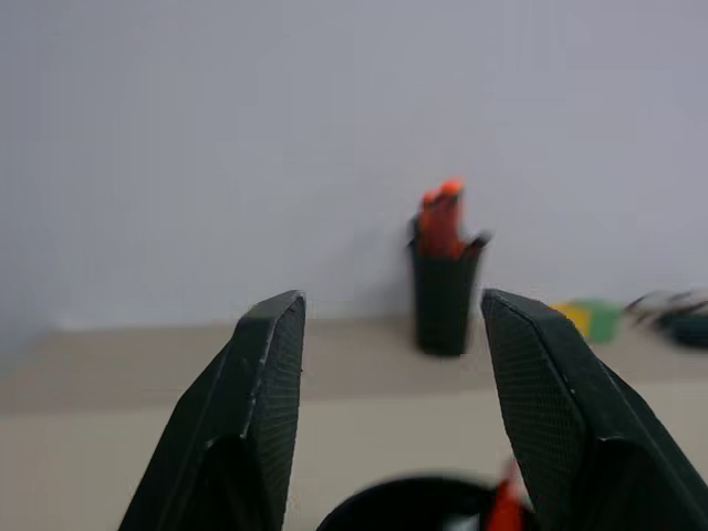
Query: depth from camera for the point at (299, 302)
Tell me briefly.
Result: Somewhere near 9.7 centimeters.
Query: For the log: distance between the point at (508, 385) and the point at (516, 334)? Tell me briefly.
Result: Best guess: 1.3 centimeters.
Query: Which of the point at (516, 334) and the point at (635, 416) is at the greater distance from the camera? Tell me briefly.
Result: The more distant is the point at (516, 334).
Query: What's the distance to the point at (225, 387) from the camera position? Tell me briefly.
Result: 6.5 centimeters.
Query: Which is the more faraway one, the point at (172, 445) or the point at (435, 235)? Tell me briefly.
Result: The point at (435, 235).
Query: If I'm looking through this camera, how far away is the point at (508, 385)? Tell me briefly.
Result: Depth: 8.7 centimeters.
